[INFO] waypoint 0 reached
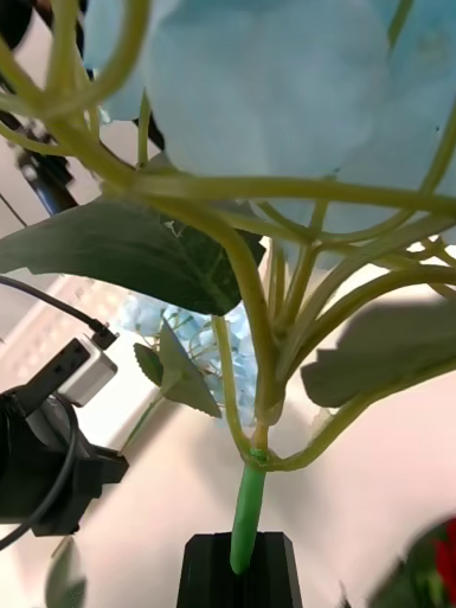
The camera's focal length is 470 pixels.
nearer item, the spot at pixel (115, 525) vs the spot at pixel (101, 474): spot at pixel (101, 474)
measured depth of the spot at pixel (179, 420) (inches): 21.6
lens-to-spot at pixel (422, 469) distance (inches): 14.1
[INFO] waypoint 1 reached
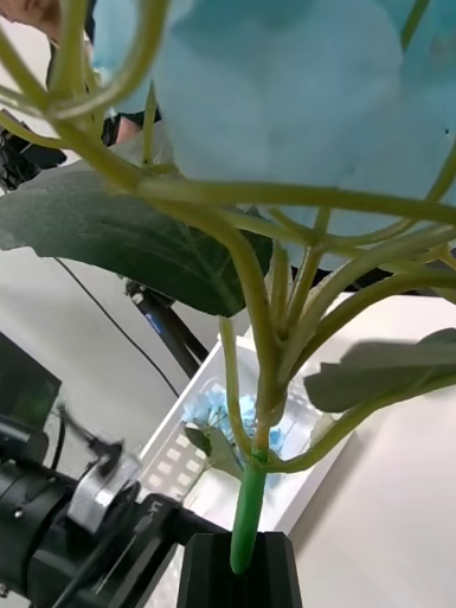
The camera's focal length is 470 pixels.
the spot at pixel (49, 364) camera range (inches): 79.2
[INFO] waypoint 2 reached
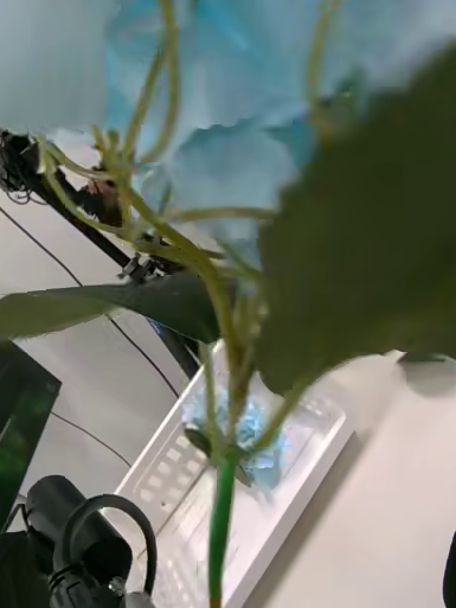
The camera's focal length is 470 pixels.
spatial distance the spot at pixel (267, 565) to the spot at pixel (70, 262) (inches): 65.1
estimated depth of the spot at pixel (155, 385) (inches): 88.0
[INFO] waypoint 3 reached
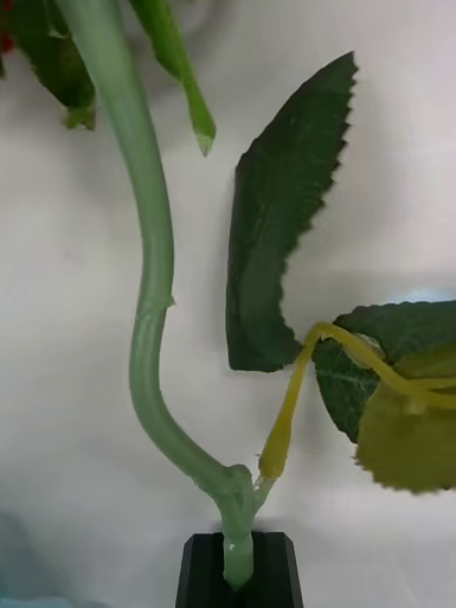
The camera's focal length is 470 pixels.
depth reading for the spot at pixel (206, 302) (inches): 3.6
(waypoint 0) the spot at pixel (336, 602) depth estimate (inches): 13.2
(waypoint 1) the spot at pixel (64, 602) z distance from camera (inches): 11.0
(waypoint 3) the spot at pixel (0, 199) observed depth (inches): 3.6
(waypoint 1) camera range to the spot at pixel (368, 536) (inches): 18.4
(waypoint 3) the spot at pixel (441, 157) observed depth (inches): 3.2
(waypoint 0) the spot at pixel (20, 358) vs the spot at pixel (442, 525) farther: spot at pixel (20, 358)
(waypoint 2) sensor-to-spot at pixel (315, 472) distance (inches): 20.9
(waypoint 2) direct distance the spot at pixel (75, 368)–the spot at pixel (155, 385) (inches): 15.3
